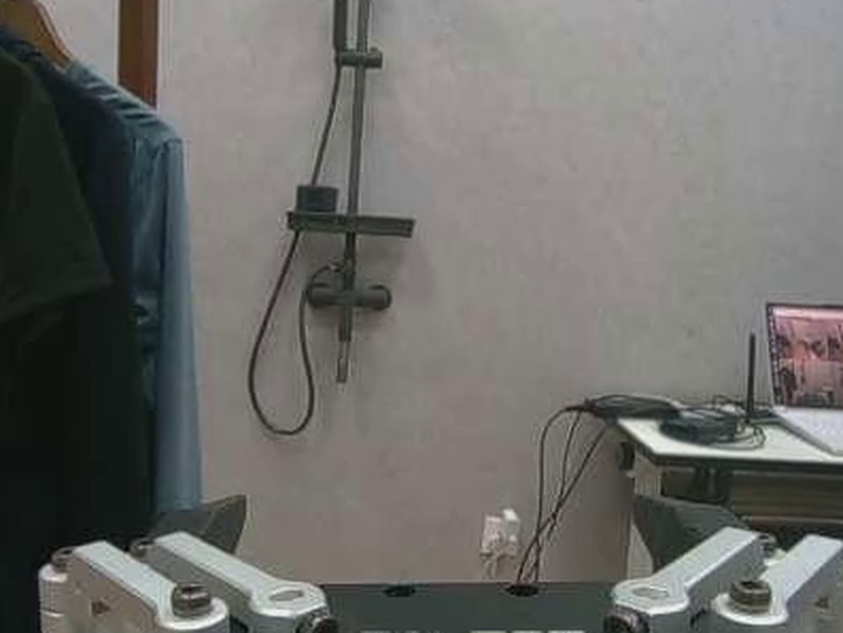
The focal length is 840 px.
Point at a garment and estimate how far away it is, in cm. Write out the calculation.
Location: (166, 330)
Edge pixels: (122, 89), (201, 485)
Size in pixels = √((201 - 122)² + (485 - 89)²) = 404 px
Actual size ≈ 40.4 cm
Distance from the camera = focal length × actual size / size in pixels = 840 × 40.4 / 404 = 84.0 cm
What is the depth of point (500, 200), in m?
1.93
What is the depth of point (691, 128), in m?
1.92
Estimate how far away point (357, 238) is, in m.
1.93
